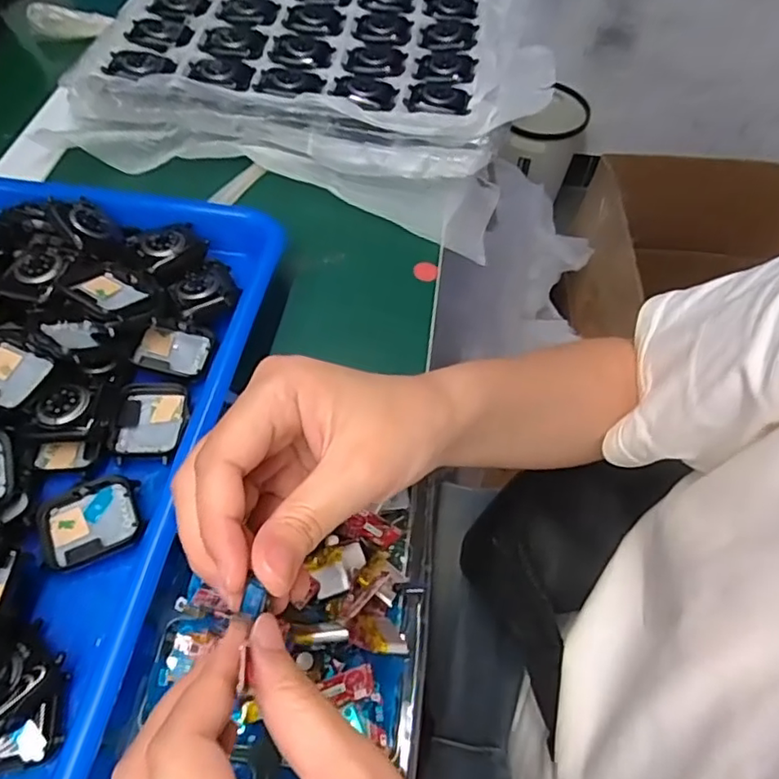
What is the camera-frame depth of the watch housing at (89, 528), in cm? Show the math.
Edges: (40, 541), (136, 503)
Physical size parallel to the image plane ≈ 4.7 cm
Apparent size = √((136 − 40)² + (541 − 503)²) = 103 px
Focal length ≈ 600 px
Depth = focal length × physical size / apparent size = 600 × 4.7 / 103 = 27.4 cm
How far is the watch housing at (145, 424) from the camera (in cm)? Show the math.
Edges: (115, 420), (187, 419)
Physical size parallel to the image plane ≈ 3.6 cm
Apparent size = √((187 − 115)² + (420 − 419)²) = 72 px
Depth = focal length × physical size / apparent size = 600 × 3.6 / 72 = 30.0 cm
